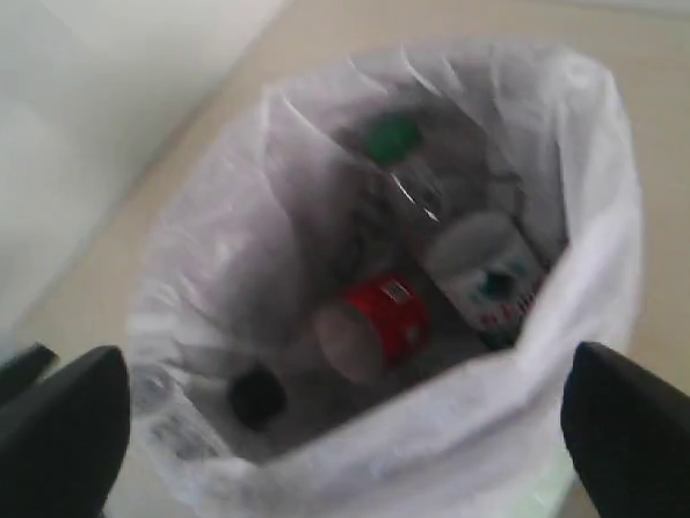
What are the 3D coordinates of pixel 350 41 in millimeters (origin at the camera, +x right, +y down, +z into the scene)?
(8, -292, 753)

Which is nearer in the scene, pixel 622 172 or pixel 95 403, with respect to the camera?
pixel 95 403

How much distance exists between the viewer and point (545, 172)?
11.14 inches

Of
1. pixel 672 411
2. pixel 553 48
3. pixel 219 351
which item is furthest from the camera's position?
pixel 219 351

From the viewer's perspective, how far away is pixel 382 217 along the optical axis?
16.17 inches

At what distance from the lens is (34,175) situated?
724 mm

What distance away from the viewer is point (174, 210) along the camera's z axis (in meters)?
0.343

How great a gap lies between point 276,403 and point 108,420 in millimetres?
216

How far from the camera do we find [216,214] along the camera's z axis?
0.346 metres

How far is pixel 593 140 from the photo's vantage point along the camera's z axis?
0.216 metres

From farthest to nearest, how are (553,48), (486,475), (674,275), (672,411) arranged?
(674,275), (553,48), (486,475), (672,411)

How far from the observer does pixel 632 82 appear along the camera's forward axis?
51.3 cm

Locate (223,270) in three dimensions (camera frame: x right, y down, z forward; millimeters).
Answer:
(-75, 7, 353)

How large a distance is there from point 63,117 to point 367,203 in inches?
19.55

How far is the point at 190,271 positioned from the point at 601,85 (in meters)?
0.237

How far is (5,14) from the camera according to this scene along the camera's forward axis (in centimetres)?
61.4

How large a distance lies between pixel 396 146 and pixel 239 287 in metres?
0.132

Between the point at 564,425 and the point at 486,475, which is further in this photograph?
the point at 486,475

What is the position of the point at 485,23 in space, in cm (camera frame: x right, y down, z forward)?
(15.9, -26.7, 64.0)

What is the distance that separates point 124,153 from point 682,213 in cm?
67.5

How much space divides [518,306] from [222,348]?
0.583ft

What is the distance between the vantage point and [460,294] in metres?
0.354

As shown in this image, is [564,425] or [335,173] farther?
[335,173]
